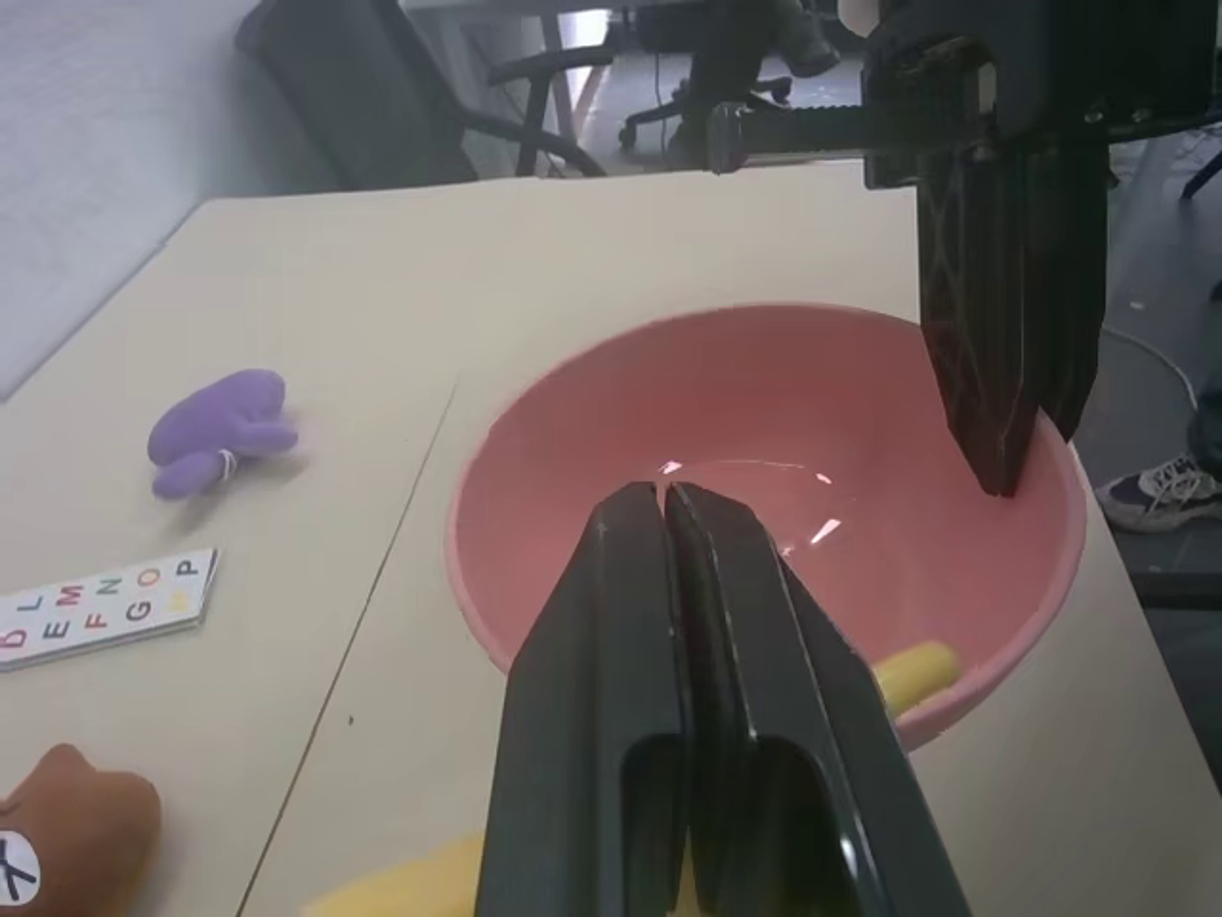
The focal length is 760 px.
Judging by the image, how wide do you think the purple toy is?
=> around 3.8 in
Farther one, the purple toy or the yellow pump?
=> the purple toy
